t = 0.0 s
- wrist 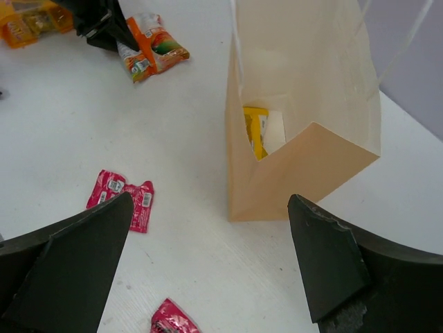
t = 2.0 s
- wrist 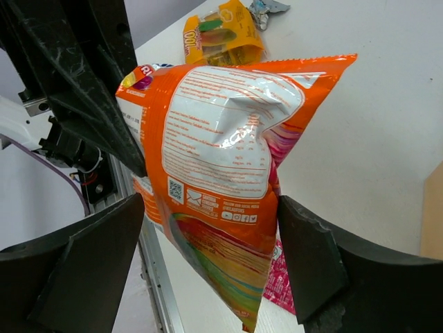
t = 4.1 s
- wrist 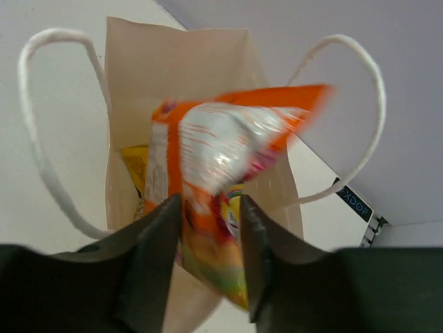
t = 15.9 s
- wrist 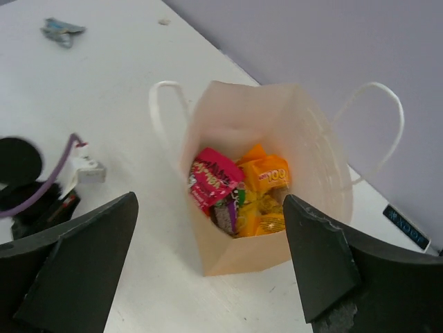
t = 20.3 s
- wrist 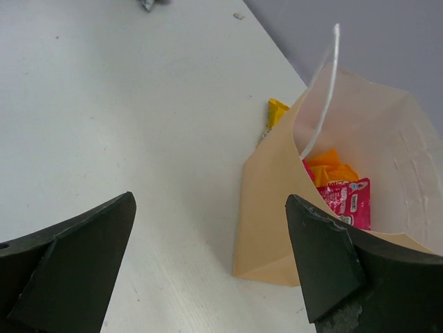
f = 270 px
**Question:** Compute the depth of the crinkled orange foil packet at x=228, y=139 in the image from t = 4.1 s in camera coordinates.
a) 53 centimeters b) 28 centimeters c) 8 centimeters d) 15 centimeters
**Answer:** d

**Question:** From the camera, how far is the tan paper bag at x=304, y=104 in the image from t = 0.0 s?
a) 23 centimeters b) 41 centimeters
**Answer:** b

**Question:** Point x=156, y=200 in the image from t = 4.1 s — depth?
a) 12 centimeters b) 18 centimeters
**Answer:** b

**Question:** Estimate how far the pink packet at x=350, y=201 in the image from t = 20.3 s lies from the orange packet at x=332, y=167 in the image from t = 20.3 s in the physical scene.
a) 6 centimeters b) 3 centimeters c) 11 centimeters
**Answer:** a

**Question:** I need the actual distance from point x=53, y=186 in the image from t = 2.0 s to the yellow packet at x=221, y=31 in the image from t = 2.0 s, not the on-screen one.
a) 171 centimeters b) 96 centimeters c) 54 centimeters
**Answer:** c

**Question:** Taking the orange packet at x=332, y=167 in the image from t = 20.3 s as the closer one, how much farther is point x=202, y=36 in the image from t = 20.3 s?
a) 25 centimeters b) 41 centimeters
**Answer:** a

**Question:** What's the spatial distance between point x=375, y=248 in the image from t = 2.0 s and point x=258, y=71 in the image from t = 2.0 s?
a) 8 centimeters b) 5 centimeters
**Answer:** a

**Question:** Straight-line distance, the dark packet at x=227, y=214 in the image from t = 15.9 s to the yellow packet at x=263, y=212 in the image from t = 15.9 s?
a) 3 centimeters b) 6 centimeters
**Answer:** b

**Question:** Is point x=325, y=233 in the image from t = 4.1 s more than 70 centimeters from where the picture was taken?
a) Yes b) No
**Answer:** b

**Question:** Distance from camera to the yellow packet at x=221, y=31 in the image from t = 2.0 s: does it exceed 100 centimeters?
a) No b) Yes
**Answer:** a

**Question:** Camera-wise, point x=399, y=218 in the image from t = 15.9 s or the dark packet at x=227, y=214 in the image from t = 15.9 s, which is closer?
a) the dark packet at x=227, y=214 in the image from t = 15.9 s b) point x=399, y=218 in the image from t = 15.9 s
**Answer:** a

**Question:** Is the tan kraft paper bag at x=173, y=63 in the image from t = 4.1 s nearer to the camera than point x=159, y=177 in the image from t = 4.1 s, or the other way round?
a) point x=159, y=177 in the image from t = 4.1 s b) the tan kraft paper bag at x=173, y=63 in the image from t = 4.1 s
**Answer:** a

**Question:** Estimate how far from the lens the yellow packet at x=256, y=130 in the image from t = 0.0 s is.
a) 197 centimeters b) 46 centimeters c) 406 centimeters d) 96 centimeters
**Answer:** b

